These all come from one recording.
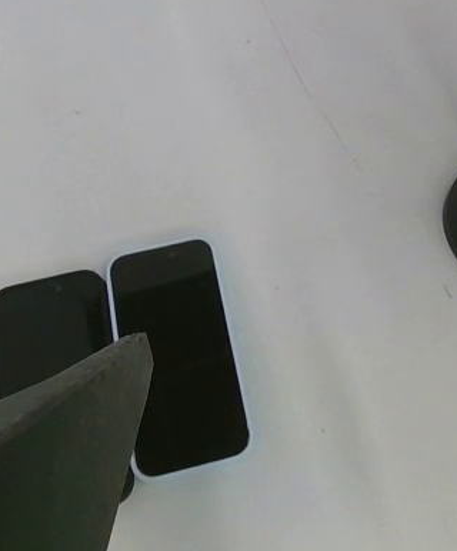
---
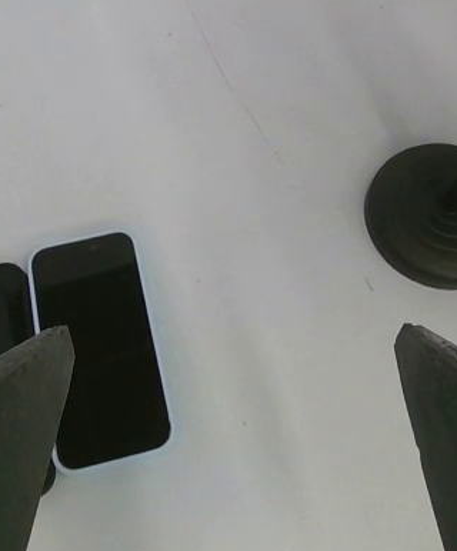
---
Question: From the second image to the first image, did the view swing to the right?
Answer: no

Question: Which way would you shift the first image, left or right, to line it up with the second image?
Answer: left

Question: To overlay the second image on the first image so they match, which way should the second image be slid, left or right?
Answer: right

